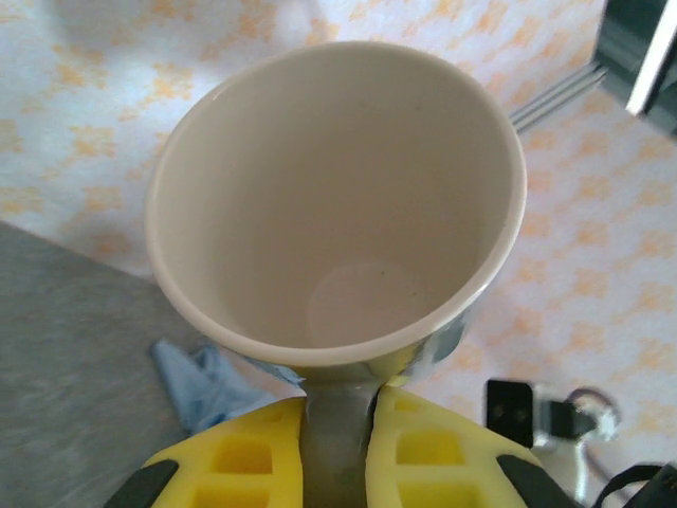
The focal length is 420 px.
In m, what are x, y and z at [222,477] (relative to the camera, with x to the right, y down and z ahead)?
(-0.016, 0.032, 0.060)

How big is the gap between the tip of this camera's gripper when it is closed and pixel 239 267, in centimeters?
4.9

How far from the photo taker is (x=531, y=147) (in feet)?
2.761

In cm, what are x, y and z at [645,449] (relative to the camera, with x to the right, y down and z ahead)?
(46.4, 28.9, 61.3)

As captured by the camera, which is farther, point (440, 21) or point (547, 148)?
point (547, 148)

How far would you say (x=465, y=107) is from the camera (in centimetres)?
9.6

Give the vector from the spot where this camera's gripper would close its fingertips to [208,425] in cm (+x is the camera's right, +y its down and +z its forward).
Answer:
(-17.2, 20.0, 47.4)

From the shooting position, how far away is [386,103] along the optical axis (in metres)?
0.110

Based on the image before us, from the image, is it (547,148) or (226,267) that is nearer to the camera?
(226,267)

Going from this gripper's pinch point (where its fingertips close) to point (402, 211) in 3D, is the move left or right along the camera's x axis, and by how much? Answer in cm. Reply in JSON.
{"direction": "right", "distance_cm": 2.0}

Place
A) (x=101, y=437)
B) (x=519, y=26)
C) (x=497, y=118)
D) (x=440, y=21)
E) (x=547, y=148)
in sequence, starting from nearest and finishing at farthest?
(x=497, y=118)
(x=101, y=437)
(x=440, y=21)
(x=519, y=26)
(x=547, y=148)

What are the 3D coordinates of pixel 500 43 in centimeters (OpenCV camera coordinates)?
(27.7, -34.9, 68.2)

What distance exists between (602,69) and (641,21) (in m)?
2.165

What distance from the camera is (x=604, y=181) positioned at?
2.512 ft

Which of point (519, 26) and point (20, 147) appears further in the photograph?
point (519, 26)

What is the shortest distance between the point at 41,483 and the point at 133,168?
374 millimetres

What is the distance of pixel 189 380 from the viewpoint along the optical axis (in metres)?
0.653

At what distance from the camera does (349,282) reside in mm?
147

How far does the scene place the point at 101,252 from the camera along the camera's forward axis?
2.118 ft

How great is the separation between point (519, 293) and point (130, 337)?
658 mm

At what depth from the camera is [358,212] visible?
5.32 inches

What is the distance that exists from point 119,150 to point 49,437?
0.339m

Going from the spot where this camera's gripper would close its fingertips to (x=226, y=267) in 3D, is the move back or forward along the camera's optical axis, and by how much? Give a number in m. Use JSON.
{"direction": "forward", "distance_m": 0.020}

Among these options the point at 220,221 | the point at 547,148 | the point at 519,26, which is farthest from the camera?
the point at 547,148

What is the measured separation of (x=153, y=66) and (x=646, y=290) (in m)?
0.802

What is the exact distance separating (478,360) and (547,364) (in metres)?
0.111

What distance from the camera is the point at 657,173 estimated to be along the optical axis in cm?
73.5
